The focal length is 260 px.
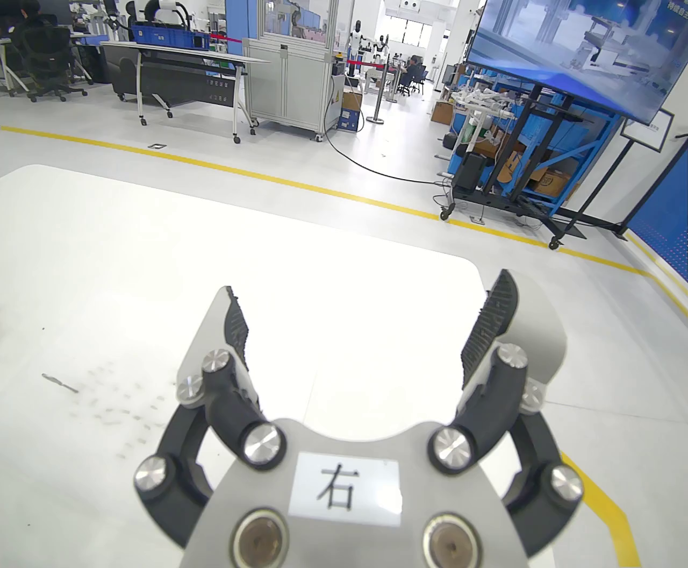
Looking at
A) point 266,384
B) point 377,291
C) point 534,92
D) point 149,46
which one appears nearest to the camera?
point 266,384

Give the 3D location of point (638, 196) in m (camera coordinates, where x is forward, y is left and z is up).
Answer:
(2.355, -2.779, 0.712)

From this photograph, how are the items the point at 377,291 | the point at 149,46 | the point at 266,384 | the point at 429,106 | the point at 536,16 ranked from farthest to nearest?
the point at 429,106
the point at 149,46
the point at 536,16
the point at 377,291
the point at 266,384

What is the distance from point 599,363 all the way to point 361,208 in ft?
5.854

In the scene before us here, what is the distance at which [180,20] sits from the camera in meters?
2.856

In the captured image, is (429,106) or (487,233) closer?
(487,233)

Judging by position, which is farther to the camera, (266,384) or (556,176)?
(556,176)

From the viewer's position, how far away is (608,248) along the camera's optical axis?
7.561 ft

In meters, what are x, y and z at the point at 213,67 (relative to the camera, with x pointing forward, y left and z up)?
(2.507, 1.434, 2.082)

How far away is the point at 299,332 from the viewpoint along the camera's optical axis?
13.11 inches

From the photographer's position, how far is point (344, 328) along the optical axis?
35.0 cm

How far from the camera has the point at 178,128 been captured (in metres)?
2.719

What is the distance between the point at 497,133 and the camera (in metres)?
2.776

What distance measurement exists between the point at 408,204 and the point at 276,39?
2.255 m

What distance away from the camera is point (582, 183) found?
7.838ft

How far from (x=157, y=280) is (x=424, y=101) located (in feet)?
23.372

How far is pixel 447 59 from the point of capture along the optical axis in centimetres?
544.1

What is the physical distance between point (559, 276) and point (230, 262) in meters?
2.220

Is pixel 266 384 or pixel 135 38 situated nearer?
pixel 266 384

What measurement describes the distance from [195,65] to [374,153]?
2.132 m

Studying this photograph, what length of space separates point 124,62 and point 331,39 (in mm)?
2638

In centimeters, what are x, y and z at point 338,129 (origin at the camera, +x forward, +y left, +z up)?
(362.5, 19.0, 198.3)

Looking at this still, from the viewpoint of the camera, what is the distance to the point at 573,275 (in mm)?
1872
